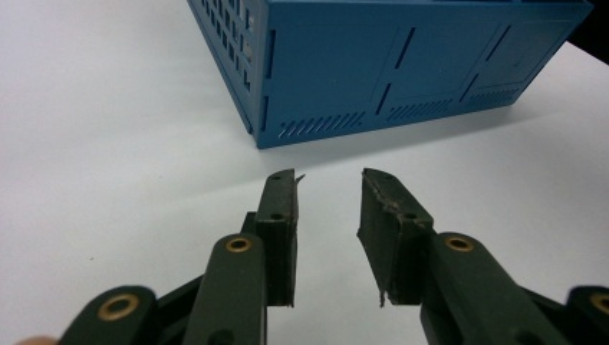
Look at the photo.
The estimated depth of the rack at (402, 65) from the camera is 19.2cm.
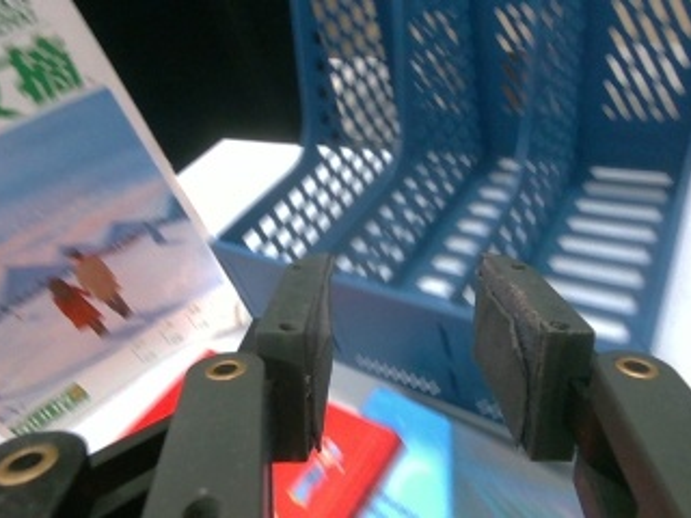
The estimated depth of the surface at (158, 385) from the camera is 35.2cm.
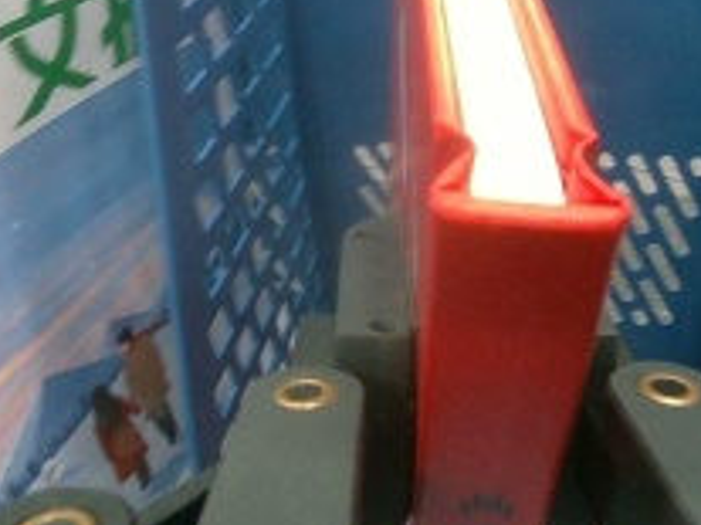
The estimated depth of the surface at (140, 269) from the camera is 25.7cm.
